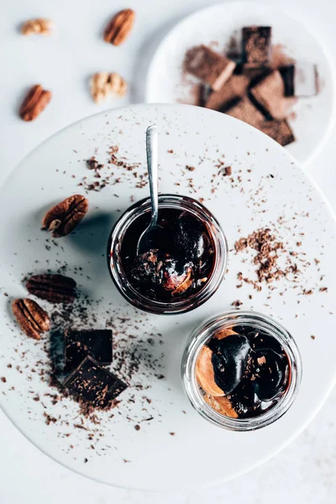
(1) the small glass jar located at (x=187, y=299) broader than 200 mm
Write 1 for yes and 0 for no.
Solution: 0
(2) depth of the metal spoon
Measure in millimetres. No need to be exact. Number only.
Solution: 505
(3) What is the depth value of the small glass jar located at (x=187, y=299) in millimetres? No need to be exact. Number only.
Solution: 511
